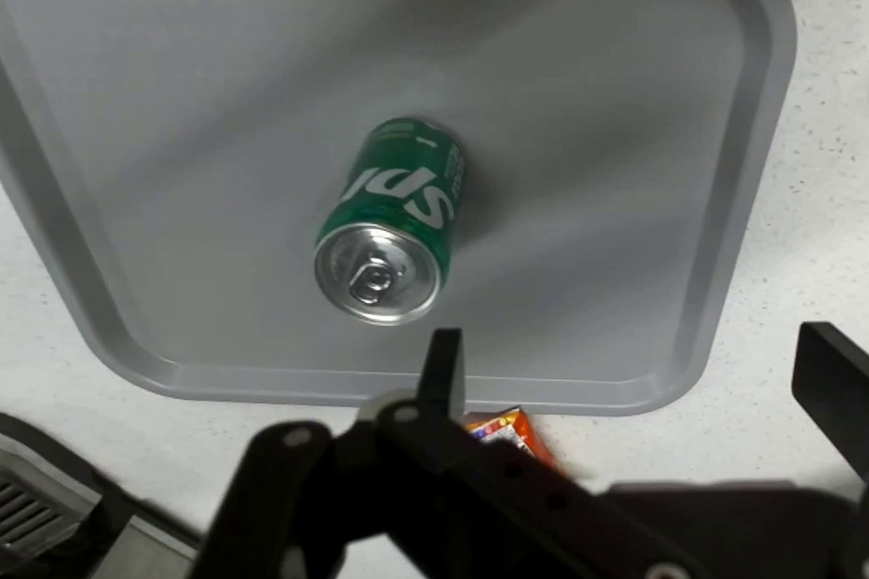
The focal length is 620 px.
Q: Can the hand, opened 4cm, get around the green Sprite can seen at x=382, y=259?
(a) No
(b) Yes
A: a
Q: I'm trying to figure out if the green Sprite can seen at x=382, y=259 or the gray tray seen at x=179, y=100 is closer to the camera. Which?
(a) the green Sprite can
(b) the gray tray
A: a
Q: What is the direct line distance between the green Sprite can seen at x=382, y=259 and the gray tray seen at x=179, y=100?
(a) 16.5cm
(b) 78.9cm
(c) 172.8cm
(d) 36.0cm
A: a
